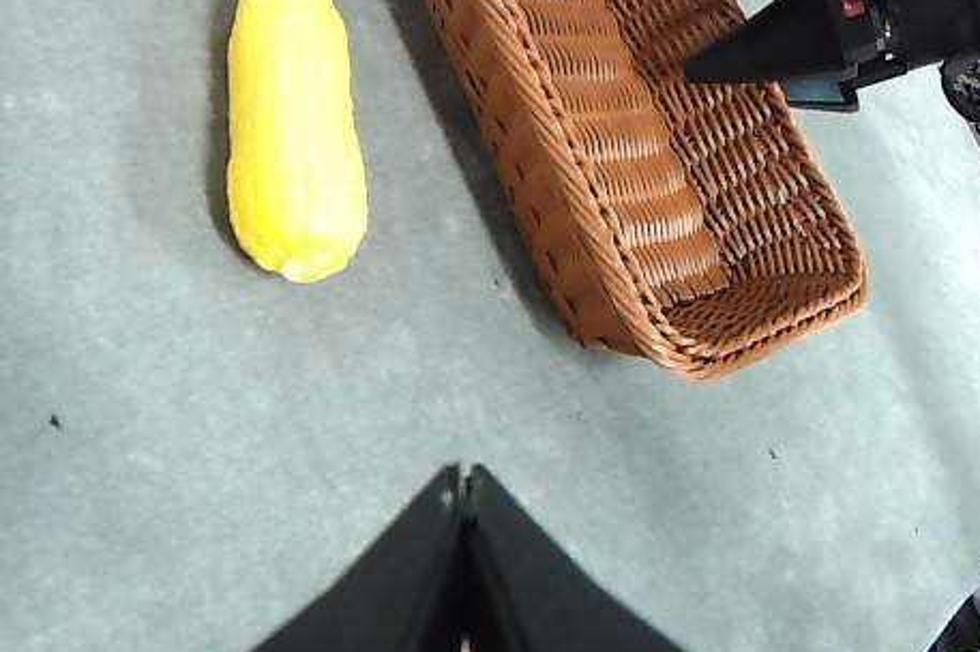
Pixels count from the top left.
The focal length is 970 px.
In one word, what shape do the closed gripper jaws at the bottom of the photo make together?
Triangle
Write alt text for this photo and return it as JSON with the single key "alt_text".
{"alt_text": "Wrist-camera view of a yellow corn cob beside an empty-looking brown wicker basket, with black robot grippers in view"}
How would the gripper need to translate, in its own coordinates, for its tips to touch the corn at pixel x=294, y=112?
5.6 centimeters to the left, 1.7 centimeters up and 21.3 centimeters forward to reach the corn at pixel x=294, y=112.
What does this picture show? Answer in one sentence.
A yellow ear of corn and a brown woven basket rest on a grey-green surface, with one black gripper at the bottom and another reaching over the basket.
